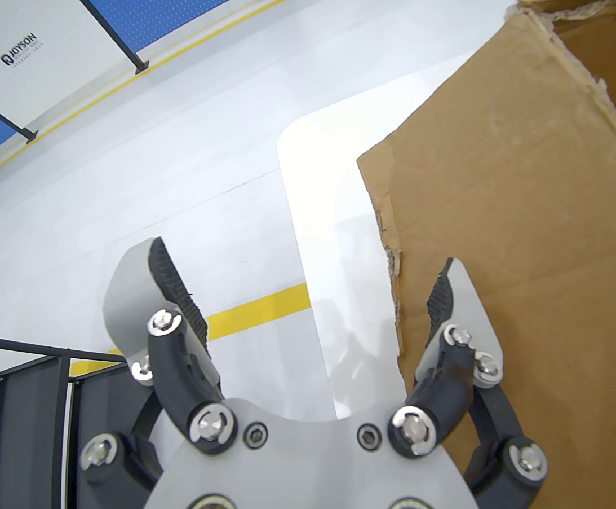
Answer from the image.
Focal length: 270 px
(1) In this picture, how far from the camera is the spot at (x=322, y=93)? I need it in m.
Solution: 1.40 metres.
(2) Say whether the spot at (x=289, y=180) sits closer to the lens than the spot at (x=128, y=14) does. Return a boolean.
Solution: True
(3) What's the range from the camera to the spot at (x=355, y=241)? I need it in m.
Solution: 0.26 metres.
(4) Quick check: how far is the spot at (x=128, y=14) from the spot at (x=289, y=180)? I need it in m.
Solution: 2.82 metres.
(5) the depth at the spot at (x=146, y=113)? I need it in m.
Solution: 1.87 metres.
